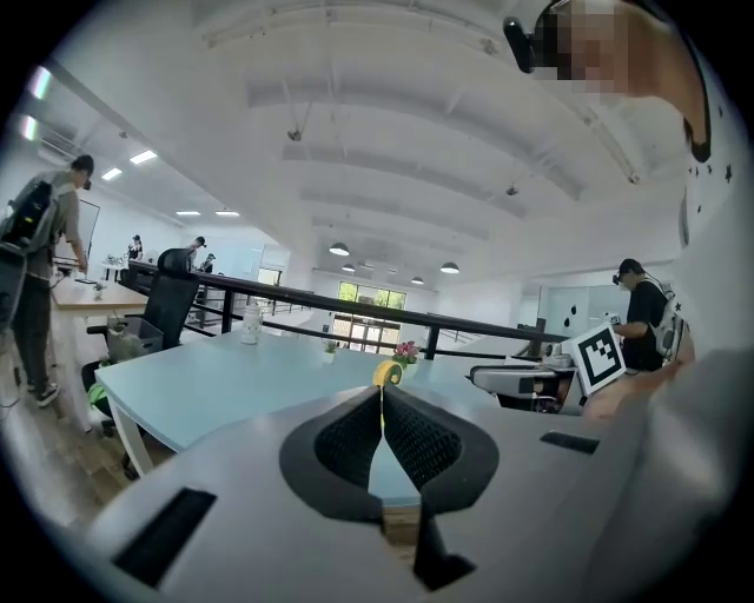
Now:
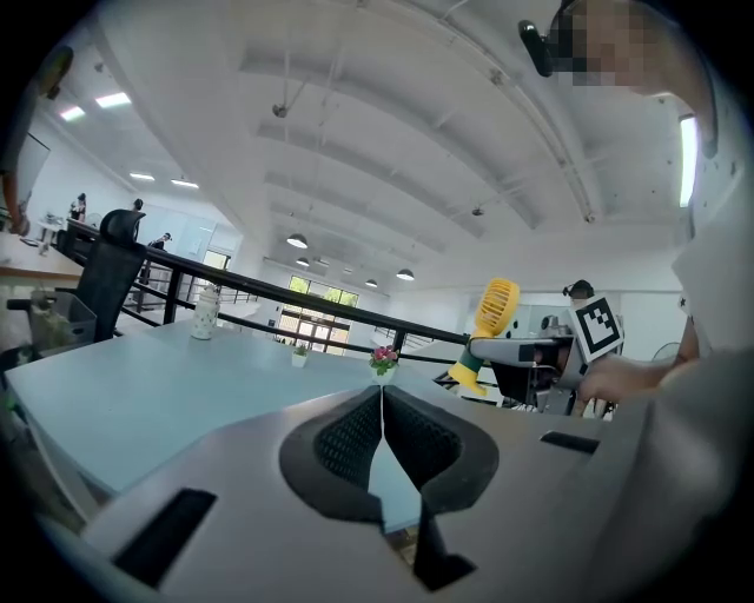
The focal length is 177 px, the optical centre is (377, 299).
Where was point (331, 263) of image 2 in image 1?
[376, 265]
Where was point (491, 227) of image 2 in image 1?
[532, 205]
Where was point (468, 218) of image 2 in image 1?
[505, 199]
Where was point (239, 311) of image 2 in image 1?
[293, 320]
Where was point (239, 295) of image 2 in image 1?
[293, 305]
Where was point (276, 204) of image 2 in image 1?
[315, 218]
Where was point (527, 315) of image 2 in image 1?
[585, 298]
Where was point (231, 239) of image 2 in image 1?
[280, 256]
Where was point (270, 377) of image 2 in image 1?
[301, 372]
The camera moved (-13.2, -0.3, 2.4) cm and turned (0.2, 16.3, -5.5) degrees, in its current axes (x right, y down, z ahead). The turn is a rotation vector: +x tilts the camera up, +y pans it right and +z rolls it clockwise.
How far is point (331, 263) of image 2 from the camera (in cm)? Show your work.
Same point in image 1: (376, 265)
Lens distortion: small
With the camera's turn undone = (376, 265) rotated by (-0.2, -16.3, 5.5) degrees = (328, 262)
Disparity in x = 328 - 331 = -3 px, too small to triangulate
Depth ≈ 637.2 cm
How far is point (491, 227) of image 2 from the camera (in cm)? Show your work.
Same point in image 1: (532, 205)
Lens distortion: too large to triangulate
Depth ≈ 371.1 cm
